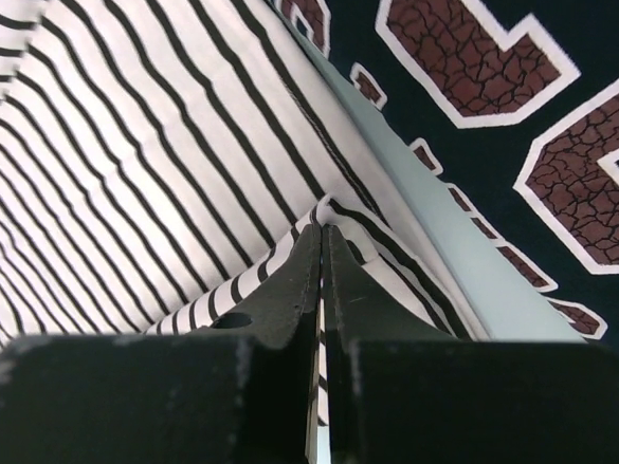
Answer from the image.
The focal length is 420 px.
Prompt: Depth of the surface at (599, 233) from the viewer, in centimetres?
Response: about 12.0 centimetres

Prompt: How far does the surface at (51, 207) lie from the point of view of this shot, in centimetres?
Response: about 26.9 centimetres

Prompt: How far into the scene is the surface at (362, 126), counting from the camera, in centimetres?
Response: about 16.8 centimetres

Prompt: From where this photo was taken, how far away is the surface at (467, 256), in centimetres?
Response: about 16.6 centimetres

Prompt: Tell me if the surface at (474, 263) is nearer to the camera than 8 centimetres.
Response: no

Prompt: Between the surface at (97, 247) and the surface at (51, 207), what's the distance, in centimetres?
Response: about 4.3 centimetres

